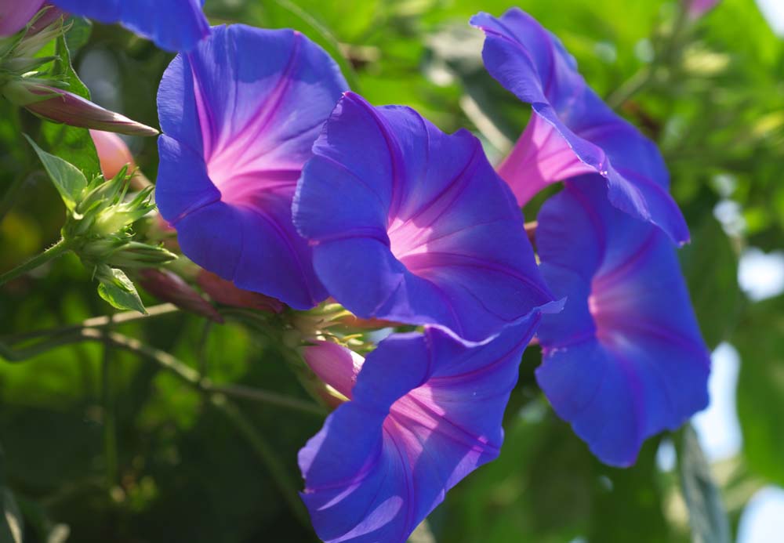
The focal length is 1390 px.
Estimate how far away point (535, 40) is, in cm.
38.9
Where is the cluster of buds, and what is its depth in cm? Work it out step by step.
Location: (105, 228)
Endpoints: (31, 140), (143, 311)
Span in pixels = √((143 - 31)² + (311 - 140)²) = 204 px
True span ≈ 4.7 cm
Distance from the camera = focal length × true span / span in pixels = 1390 × 4.7 / 204 = 32.0 cm
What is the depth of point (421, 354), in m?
0.308
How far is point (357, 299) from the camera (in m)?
0.308
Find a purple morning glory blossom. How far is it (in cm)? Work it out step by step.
Location: (616, 325)
Endpoints: (583, 177), (633, 461)
Span in pixels = √((633 - 583)² + (461 - 177)²) = 288 px
True span ≈ 8.4 cm
Distance from the camera = focal length × true span / span in pixels = 1390 × 8.4 / 288 = 40.5 cm
